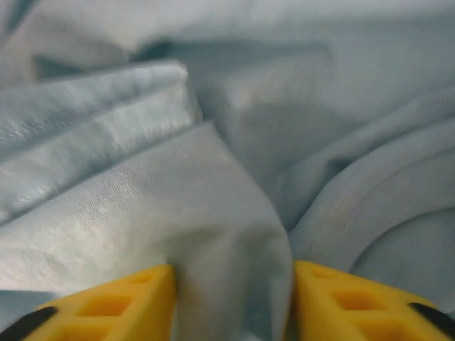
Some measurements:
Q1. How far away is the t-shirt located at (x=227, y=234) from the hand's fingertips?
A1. Roughly 0.7in

